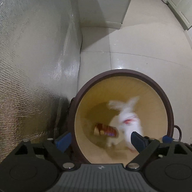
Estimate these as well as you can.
When point 138,41 and point 23,146 are compared by camera distance, the farther is point 138,41.
For point 18,176 versus point 133,66, closer to the camera is point 18,176.
In camera coordinates, point 117,57 has a depth of 811 mm.
Of point 58,25 and point 174,76, the shallower in depth is point 58,25.
